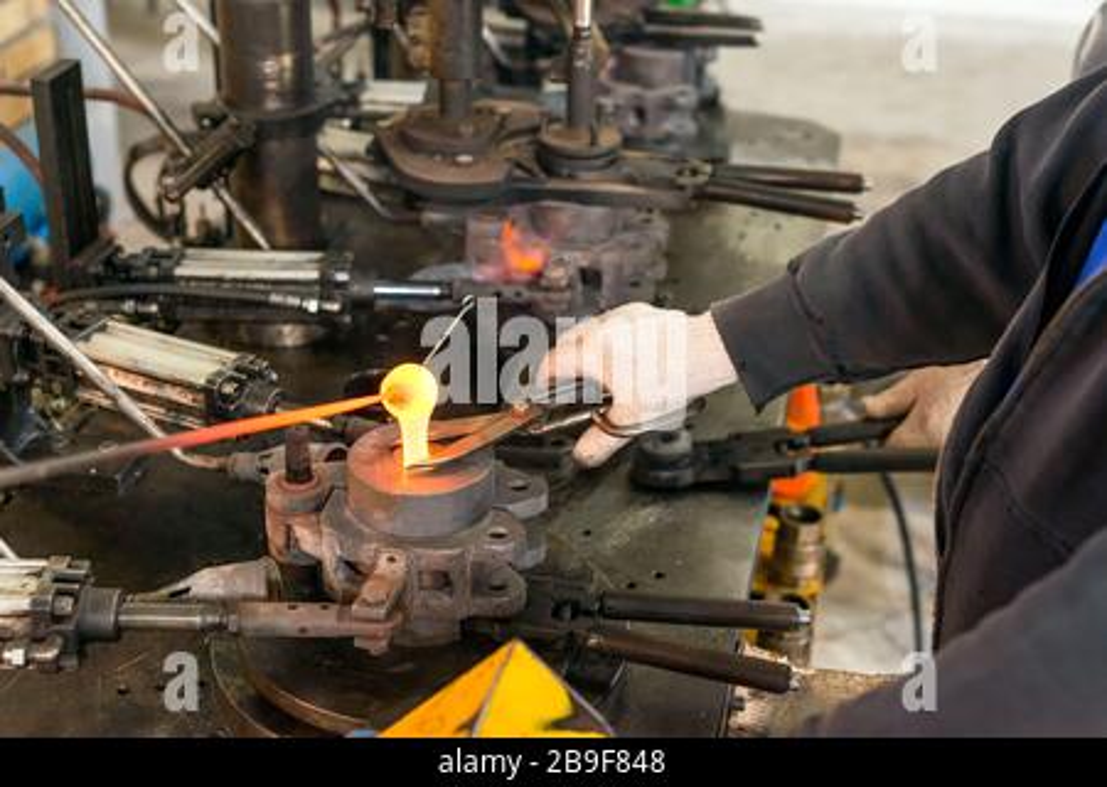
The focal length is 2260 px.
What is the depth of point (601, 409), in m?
1.78
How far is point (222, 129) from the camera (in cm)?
202.4
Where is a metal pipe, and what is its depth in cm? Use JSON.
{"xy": [173, 616], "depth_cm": 149.4}
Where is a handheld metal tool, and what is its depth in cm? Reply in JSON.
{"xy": [650, 650], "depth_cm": 151.9}
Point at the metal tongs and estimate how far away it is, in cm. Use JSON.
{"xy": [535, 421], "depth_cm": 168.4}
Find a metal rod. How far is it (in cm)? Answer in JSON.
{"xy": [704, 611], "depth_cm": 157.0}
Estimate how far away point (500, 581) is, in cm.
155.4
